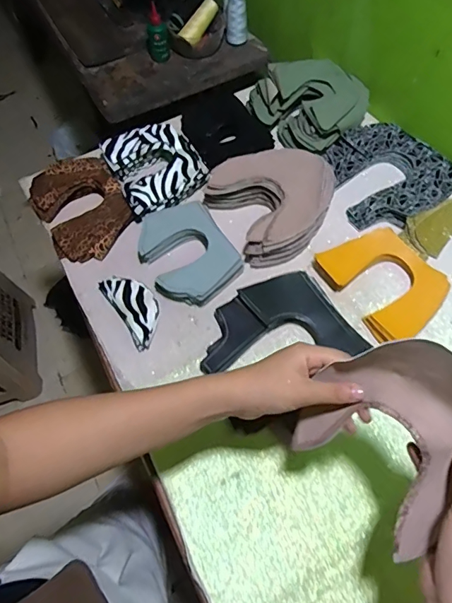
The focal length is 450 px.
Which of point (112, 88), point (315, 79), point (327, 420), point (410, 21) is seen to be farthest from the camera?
point (112, 88)

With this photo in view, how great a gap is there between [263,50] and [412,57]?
0.358m

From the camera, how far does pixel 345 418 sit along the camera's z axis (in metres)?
0.412

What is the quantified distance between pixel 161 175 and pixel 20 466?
18.11 inches

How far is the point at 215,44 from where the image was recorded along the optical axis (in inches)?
33.87

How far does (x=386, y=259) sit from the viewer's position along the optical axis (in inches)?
25.16

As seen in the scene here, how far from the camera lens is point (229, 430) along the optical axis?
55.1 cm

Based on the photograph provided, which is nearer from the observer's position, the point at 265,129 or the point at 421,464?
the point at 421,464

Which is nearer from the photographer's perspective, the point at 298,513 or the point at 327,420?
the point at 327,420

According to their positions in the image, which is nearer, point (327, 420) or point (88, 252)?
point (327, 420)

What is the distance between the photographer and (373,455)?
0.535 meters

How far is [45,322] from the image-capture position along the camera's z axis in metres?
1.417

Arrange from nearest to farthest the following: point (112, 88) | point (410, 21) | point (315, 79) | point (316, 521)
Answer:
point (316, 521) → point (410, 21) → point (315, 79) → point (112, 88)

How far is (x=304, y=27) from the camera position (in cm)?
79.5

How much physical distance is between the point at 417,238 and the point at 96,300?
474 mm

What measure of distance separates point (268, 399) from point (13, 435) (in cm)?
20.2

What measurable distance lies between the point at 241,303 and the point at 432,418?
11.27 inches

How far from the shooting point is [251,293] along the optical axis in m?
0.599

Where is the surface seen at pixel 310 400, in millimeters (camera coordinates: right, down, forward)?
(70, 79, 395)

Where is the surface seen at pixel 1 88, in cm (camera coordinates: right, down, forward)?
(-95.9, -90.7, 175.9)

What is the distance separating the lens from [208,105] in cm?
79.9

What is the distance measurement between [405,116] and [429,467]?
0.569 metres

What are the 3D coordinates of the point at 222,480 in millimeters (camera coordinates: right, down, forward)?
(-4, 193, 537)
